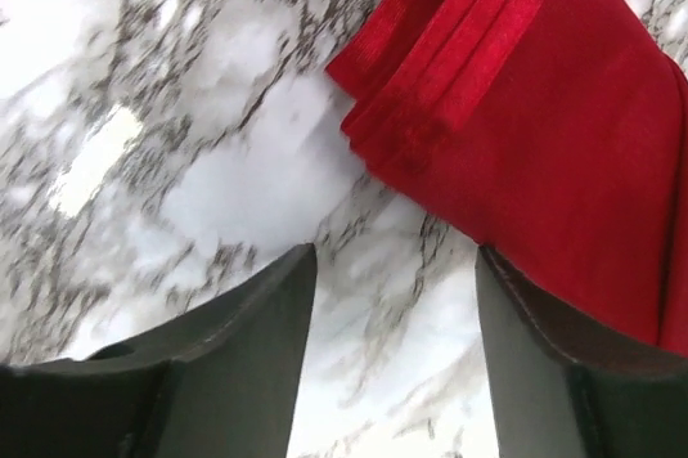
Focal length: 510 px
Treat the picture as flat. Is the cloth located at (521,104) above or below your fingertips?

Above.

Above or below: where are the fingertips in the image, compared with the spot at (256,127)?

Below.

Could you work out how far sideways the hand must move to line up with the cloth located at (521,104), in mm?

Right by 34 mm.

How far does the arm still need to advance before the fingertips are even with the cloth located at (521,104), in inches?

0.7 in.

